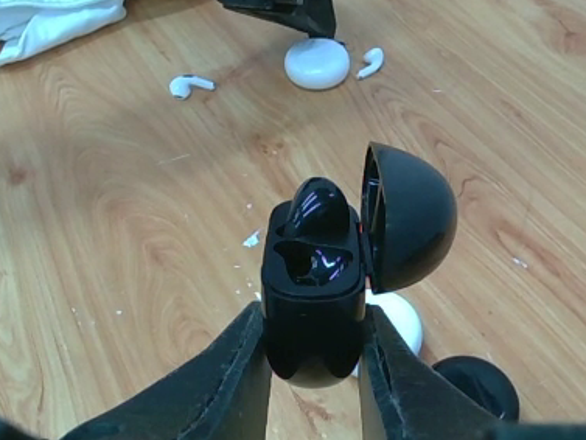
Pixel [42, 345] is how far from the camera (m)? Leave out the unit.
0.333
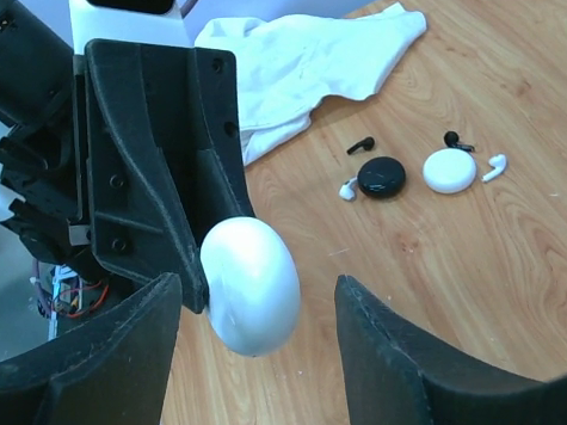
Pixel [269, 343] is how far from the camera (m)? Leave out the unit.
0.149
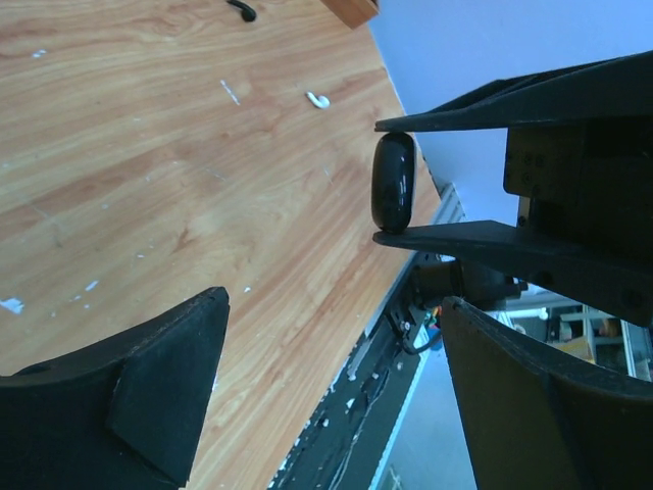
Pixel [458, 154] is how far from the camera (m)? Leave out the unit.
0.783
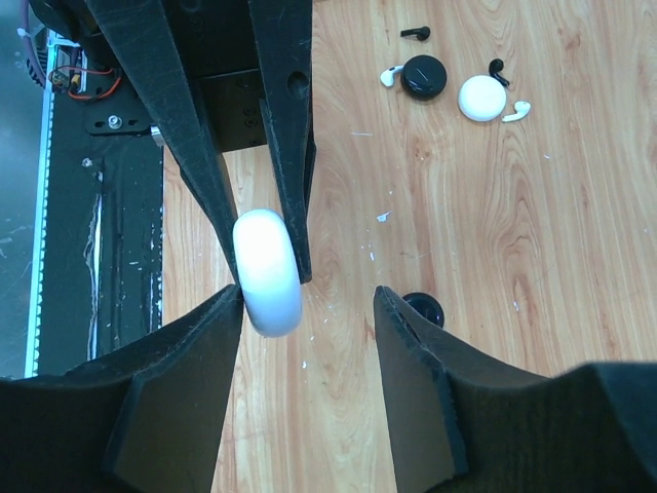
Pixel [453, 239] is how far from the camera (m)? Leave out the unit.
0.408
